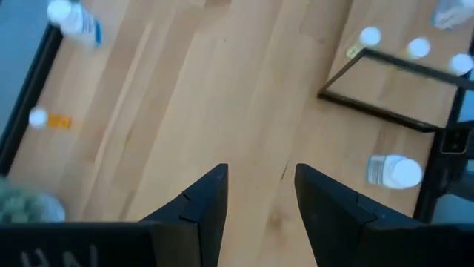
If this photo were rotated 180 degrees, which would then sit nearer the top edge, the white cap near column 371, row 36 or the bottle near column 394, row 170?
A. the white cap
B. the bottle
B.
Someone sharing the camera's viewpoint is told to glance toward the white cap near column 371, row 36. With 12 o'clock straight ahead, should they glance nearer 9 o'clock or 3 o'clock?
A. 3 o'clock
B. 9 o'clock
A.
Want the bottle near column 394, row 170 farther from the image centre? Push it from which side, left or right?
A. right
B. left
B.
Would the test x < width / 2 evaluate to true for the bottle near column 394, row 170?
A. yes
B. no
B.
